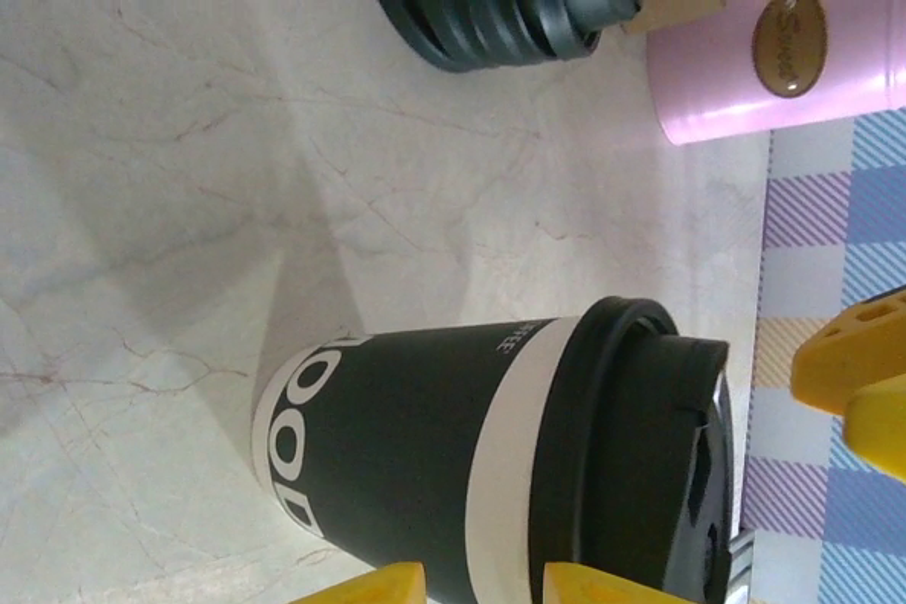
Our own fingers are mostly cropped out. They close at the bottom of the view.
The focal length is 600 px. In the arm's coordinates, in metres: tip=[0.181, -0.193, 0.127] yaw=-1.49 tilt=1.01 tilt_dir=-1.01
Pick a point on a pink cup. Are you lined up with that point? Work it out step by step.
Pink cup: pixel (865, 54)
Going straight down, the gripper lands at: (137, 489)
Gap right in the image ≈ 0.330 m
Gap up in the image ≈ 0.197 m
Image right, in the arm's axes = (cos(yaw), sin(yaw)) = (cos(-1.49), sin(-1.49)) = (0.081, -0.997)
Image up, in the arm's axes = (-sin(yaw), cos(yaw)) = (0.997, 0.081)
Move = gap right * image right + gap up * image up = 0.330 * (0.081, -0.997) + 0.197 * (0.997, 0.081) = (0.223, -0.313) m
Target = tip + move = (0.181, -0.193) + (0.223, -0.313) = (0.404, -0.506) m
Distance to move = sqrt(0.223^2 + (-0.313)^2) = 0.384 m
Lined up (within 0.02 m)? 0.384 >= 0.02, so no
